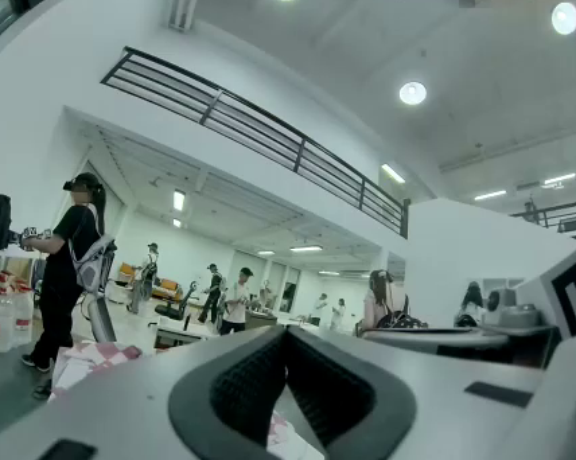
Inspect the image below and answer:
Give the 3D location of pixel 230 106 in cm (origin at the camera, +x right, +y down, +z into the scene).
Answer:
(-82.5, -178.6, 260.6)

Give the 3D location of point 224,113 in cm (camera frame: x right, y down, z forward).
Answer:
(-90.6, -165.8, 257.3)

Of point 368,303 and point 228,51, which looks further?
point 228,51

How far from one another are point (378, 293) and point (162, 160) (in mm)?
3520

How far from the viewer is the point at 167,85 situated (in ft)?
7.26

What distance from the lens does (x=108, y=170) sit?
3.30m

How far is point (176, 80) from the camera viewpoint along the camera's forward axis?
227.4cm

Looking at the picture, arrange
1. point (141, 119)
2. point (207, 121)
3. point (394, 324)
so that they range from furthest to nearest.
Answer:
1. point (207, 121)
2. point (141, 119)
3. point (394, 324)

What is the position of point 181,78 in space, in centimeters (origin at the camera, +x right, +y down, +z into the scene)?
(-154.3, -219.4, 231.4)

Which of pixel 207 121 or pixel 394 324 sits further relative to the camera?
pixel 207 121

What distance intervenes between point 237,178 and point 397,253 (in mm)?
3521

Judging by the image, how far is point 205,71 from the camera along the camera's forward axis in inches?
99.85

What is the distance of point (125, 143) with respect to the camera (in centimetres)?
255.2

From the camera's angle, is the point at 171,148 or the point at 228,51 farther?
the point at 228,51

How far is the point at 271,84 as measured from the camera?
314.8cm

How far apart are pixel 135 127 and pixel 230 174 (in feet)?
4.23

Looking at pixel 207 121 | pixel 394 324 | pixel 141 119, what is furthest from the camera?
pixel 207 121

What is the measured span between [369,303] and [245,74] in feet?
12.39

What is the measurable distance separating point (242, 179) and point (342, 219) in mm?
1727

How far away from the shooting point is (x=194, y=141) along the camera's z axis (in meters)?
2.20

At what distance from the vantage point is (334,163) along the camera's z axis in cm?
360.4

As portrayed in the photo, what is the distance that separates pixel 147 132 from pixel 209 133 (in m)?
0.74

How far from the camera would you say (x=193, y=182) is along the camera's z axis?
3.47m
